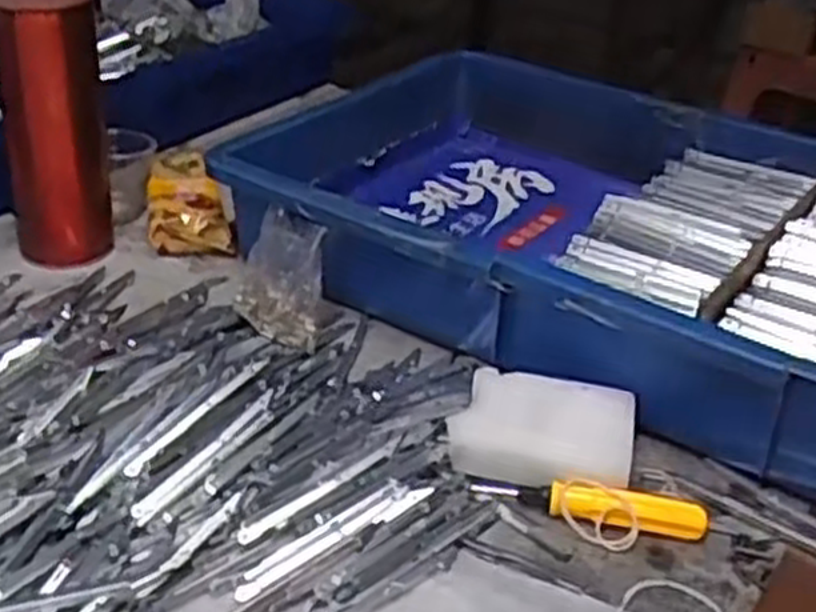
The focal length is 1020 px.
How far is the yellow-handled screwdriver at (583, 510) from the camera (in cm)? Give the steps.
Edge pixels: (473, 485), (709, 527)
Actual size across the line of sight: about 11.0 cm
Apparent size = sqrt((709 - 473)^2 + (527 - 485)^2) = 240 px
Distance = focal length * actual size / apparent size = 1020 * 11.0 / 240 = 46.8 cm
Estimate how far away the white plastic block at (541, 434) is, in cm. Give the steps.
Edge pixels: (447, 421), (634, 449)
Actual size across the line of sight: about 9.2 cm
Apparent size = sqrt((634 - 447)^2 + (449 - 421)^2) = 189 px
Distance = focal length * actual size / apparent size = 1020 * 9.2 / 189 = 49.7 cm
